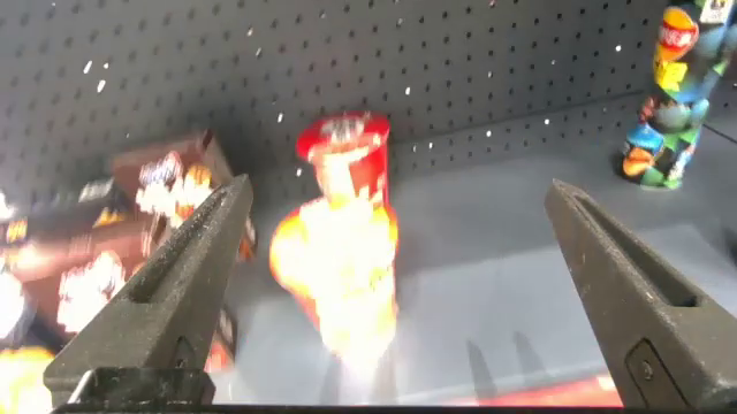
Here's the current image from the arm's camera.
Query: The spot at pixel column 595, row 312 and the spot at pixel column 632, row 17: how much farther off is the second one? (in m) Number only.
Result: 0.331
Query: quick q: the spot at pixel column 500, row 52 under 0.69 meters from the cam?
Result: Yes
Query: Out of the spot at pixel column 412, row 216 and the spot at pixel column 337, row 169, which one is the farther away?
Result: spot at pixel column 412, row 216
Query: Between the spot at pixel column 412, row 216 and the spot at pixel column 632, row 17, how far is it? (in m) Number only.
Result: 0.328
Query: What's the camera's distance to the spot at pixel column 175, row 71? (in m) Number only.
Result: 0.391
